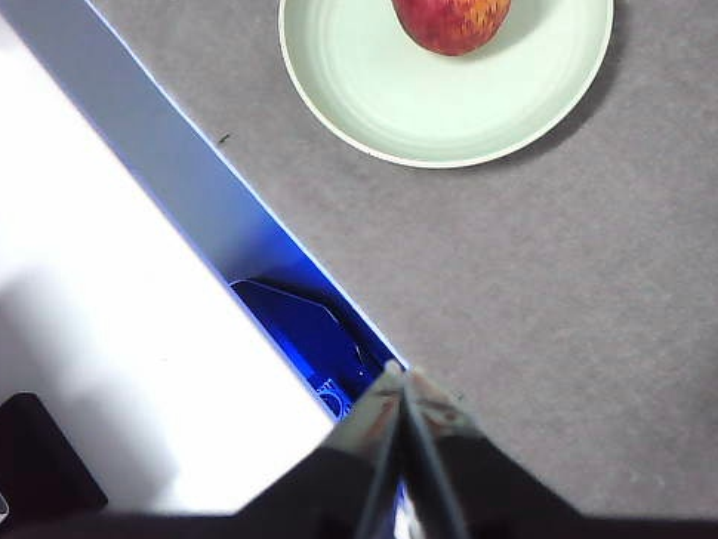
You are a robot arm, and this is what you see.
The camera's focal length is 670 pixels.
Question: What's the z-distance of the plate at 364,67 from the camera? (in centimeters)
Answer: about 42.2 cm

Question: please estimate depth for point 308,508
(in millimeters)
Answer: about 80 mm

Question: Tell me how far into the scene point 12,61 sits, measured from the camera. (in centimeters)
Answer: about 46.3 cm

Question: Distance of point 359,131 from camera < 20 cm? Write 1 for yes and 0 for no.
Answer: 0

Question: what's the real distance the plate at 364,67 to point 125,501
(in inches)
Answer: about 11.6 in

